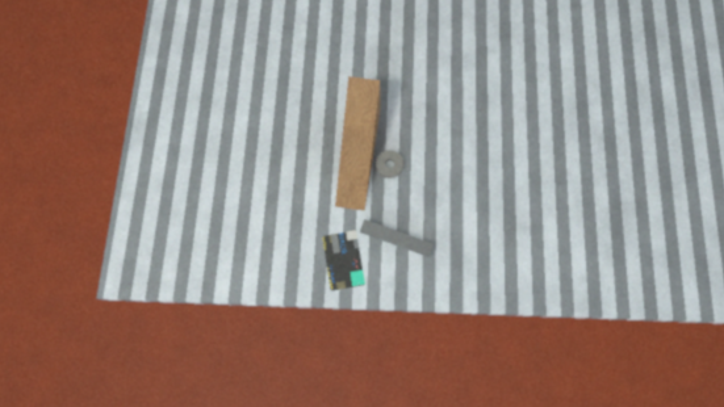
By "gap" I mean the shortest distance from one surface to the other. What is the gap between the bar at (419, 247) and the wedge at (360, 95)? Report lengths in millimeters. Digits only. 16
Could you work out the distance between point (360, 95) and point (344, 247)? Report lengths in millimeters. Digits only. 238
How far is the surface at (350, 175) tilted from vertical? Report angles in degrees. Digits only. 57
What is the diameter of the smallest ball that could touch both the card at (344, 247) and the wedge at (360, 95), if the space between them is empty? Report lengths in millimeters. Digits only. 33
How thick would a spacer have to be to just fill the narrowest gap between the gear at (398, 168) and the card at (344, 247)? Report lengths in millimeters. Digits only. 97
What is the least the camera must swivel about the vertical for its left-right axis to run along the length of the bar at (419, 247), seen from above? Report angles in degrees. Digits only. 21
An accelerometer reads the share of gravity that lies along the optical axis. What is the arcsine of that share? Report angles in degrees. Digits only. 76
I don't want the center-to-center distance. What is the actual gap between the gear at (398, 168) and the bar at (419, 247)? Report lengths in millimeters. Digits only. 77
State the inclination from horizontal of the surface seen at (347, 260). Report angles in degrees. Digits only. 0
